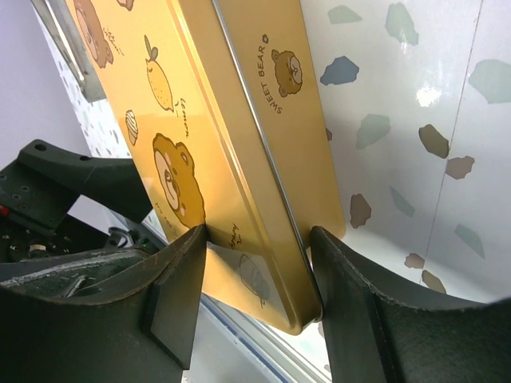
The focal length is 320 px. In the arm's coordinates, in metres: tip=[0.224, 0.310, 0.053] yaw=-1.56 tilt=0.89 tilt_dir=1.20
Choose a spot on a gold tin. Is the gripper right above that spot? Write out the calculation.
Gold tin: pixel (208, 80)
Spot straight below the gripper: (258, 234)
Offset right in the image ≈ -0.003 m
Offset up in the image ≈ 0.073 m
Image right, in the arm's axes = (cos(yaw), sin(yaw)) = (cos(-1.56), sin(-1.56)) = (0.011, -1.000)
Image up, in the arm's axes = (-sin(yaw), cos(yaw)) = (1.000, 0.011)
Move = offset right * image right + offset up * image up = -0.003 * (0.011, -1.000) + 0.073 * (1.000, 0.011) = (0.073, 0.004) m
New position = tip + move = (0.224, 0.310) + (0.073, 0.004) = (0.297, 0.314) m
Distance to move = sqrt(0.073^2 + 0.004^2) = 0.073 m
Lined up (within 0.02 m)? 0.073 >= 0.02, so no
